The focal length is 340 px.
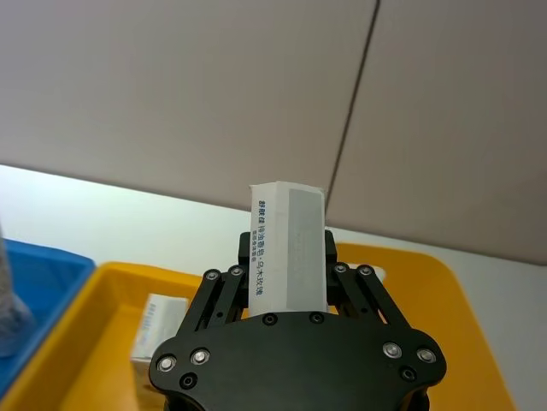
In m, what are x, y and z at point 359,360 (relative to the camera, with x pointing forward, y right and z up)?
(0.106, 0.027, -0.050)

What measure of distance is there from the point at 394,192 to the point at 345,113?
5.33 inches

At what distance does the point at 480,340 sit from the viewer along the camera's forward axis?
302 millimetres

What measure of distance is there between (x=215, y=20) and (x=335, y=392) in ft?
1.312

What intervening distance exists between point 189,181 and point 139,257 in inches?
5.78

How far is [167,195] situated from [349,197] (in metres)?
0.305

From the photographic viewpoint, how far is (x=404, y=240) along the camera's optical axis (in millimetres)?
518

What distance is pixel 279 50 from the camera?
0.387 metres

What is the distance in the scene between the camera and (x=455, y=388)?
316 mm

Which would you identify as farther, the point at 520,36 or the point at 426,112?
the point at 426,112

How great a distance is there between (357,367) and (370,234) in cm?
44.2

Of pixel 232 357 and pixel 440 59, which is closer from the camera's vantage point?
pixel 232 357

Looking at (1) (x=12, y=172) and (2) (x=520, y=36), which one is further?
(1) (x=12, y=172)

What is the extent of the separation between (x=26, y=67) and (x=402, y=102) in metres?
0.513

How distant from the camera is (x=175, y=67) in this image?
1.405 feet

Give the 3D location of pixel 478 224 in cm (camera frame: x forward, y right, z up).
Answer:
(46.7, 28.4, -2.8)

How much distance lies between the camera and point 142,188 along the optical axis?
1.896 feet

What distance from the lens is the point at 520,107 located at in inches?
14.22

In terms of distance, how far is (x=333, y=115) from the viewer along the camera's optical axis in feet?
1.374

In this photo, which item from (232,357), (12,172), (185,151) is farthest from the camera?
(12,172)

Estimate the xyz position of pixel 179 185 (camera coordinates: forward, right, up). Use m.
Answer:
(0.556, -0.158, 0.032)

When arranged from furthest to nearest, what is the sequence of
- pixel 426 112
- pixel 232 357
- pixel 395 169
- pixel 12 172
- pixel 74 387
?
pixel 12 172, pixel 395 169, pixel 426 112, pixel 74 387, pixel 232 357

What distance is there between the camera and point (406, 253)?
35.2 cm
